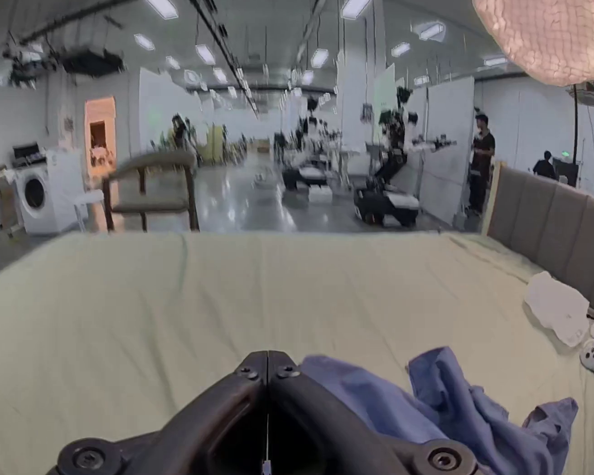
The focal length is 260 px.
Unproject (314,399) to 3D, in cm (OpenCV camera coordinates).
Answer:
(0.7, 5.3, 7.4)

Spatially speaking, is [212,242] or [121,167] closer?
[212,242]

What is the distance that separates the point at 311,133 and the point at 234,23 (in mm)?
5248

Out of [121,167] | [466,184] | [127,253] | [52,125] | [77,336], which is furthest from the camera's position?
[52,125]

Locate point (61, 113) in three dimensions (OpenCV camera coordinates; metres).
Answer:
(-6.223, -3.480, 4.389)

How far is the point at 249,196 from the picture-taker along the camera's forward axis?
3794 millimetres

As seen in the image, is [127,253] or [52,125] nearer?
[127,253]

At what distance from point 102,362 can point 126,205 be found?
1323 millimetres

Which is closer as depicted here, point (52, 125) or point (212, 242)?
point (212, 242)

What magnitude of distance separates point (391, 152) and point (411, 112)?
48.8cm

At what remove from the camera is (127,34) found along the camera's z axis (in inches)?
179.81

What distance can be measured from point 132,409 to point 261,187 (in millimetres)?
4327

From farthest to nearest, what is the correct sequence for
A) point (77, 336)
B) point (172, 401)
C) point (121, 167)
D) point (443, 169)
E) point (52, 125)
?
point (52, 125) → point (443, 169) → point (121, 167) → point (77, 336) → point (172, 401)

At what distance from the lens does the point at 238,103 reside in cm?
696.7

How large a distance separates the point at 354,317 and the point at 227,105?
7984 millimetres

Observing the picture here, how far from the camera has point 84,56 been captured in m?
3.56

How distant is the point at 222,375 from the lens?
334 millimetres

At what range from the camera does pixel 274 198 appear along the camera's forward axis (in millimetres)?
3710

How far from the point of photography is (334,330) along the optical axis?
1.502 feet

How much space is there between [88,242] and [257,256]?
2.108ft

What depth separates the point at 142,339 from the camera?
1.215ft

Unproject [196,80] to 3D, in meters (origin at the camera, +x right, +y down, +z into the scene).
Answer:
(-2.941, -4.854, 6.526)

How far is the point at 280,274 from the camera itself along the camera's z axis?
641 mm
